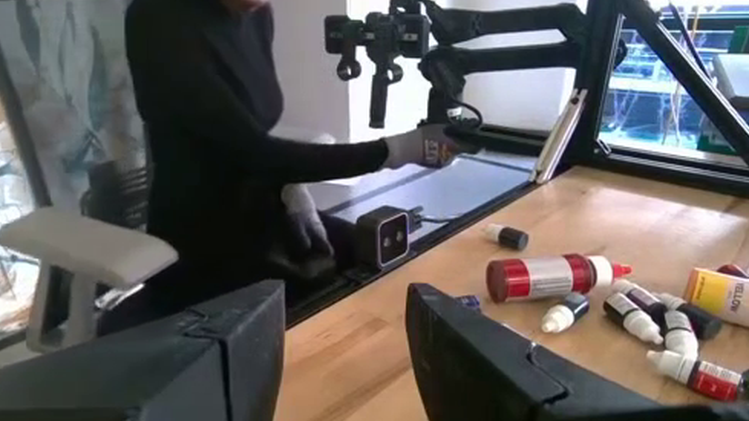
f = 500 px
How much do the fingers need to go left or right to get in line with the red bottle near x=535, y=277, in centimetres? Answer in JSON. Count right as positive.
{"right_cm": 17.3}

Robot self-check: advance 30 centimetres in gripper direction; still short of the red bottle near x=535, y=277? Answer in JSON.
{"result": false}

